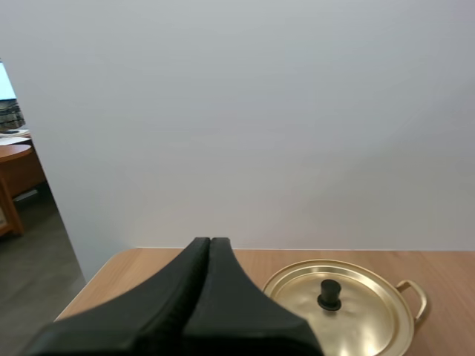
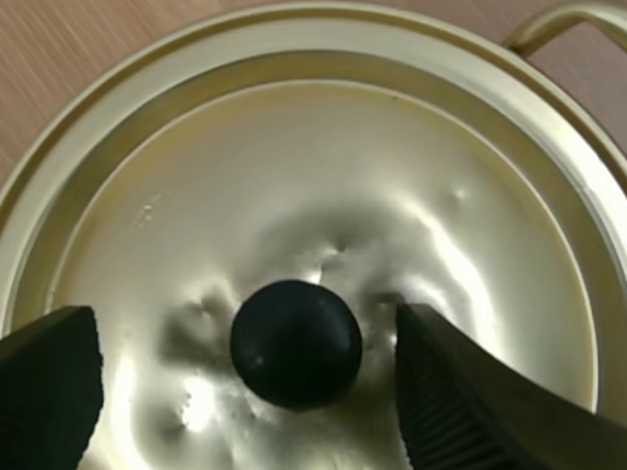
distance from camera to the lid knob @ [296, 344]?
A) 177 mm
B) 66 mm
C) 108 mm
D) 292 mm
C
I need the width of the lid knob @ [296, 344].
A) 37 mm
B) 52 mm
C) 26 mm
C
